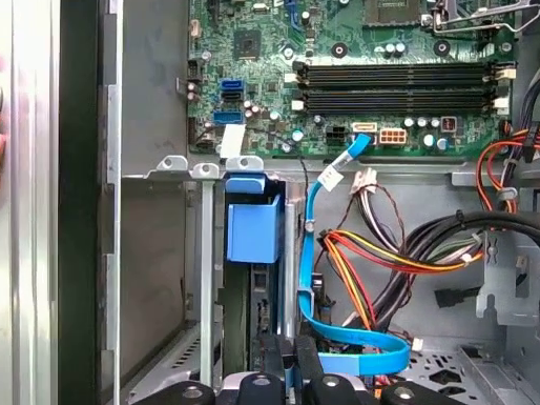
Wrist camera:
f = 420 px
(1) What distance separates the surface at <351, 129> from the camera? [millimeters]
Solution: 316 mm
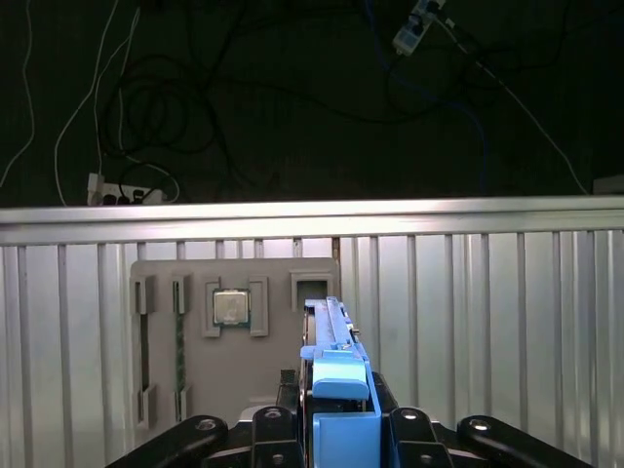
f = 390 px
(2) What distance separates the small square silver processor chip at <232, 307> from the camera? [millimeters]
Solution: 377 mm
